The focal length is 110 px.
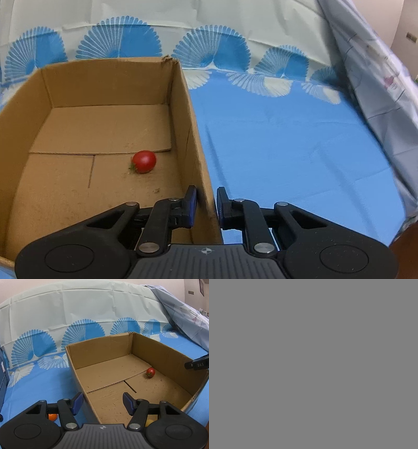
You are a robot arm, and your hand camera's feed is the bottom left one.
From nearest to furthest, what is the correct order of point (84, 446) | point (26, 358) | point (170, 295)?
point (84, 446), point (26, 358), point (170, 295)

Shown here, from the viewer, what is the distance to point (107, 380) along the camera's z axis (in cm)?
34.1

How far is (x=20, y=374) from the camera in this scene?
42.6 centimetres

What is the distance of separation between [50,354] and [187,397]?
0.624 m

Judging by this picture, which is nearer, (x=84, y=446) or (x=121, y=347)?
(x=84, y=446)

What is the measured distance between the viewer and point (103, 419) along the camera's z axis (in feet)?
0.718

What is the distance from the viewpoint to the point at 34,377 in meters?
0.394

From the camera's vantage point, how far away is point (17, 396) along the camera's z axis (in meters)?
0.294

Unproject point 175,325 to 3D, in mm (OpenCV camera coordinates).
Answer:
(754, -417, 904)

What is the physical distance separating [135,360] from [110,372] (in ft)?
0.425

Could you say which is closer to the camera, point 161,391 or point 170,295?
point 161,391

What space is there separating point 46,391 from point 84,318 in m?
0.432

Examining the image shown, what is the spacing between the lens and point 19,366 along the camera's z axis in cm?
44.5

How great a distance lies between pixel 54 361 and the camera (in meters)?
0.503

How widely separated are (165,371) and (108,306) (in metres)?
0.511

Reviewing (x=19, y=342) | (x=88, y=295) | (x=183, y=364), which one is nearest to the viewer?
(x=183, y=364)

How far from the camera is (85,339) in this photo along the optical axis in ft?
1.975

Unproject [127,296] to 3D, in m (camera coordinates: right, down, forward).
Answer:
(0.168, -0.484, 0.649)

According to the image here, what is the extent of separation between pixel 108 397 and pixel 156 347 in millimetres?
237

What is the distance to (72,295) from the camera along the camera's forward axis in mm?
493

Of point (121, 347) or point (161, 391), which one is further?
point (121, 347)

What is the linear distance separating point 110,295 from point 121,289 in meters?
0.118

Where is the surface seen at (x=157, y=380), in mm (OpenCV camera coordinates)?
(176, 53, 322)
